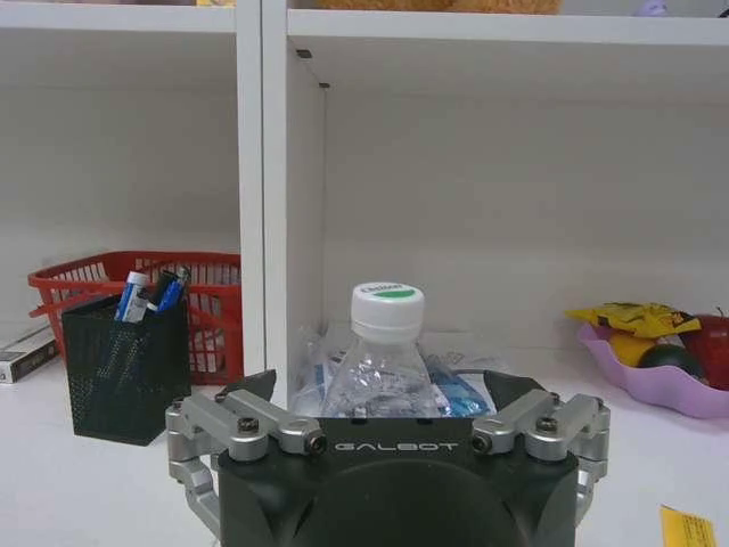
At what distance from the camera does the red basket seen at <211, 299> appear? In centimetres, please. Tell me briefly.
44.8 centimetres, roughly.

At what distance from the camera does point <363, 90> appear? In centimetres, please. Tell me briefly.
53.8 centimetres, roughly.

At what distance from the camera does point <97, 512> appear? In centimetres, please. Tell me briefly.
29.9 centimetres, roughly.

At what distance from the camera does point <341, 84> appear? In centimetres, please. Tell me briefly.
50.8 centimetres, roughly.

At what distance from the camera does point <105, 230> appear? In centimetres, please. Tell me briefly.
61.9 centimetres, roughly.

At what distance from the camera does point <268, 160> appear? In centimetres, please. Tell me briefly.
35.2 centimetres, roughly.

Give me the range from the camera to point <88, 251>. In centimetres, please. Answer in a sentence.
It's about 62.7 centimetres away.

